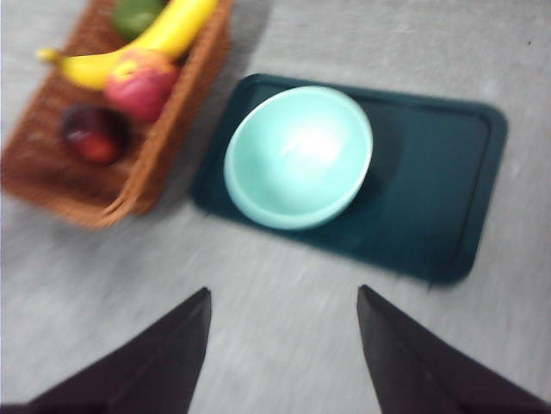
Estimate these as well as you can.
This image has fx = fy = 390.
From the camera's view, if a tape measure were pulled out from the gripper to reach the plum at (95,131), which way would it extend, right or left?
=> left
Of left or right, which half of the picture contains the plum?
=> left
